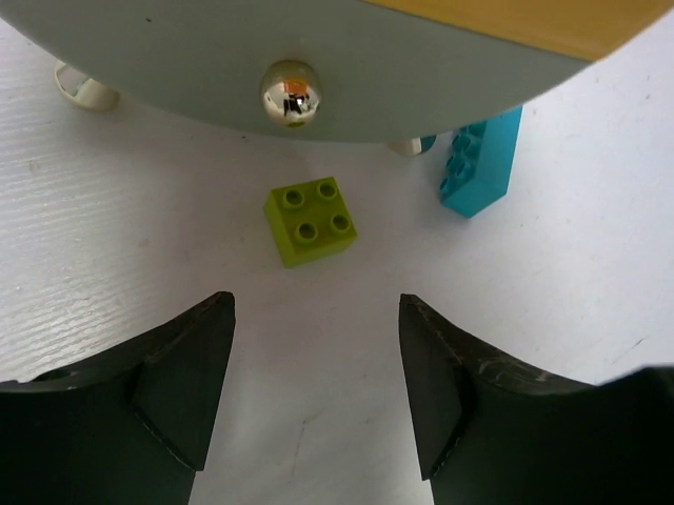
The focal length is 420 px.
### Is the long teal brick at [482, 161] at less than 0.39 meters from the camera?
Yep.

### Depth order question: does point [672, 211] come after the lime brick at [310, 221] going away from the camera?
Yep.

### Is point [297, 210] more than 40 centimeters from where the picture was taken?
Nope.

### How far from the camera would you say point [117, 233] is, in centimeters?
Its depth is about 17.2 centimeters.

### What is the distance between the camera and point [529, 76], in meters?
I'd estimate 0.154 meters.

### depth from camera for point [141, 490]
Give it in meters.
Roughly 0.082 meters from the viewpoint.

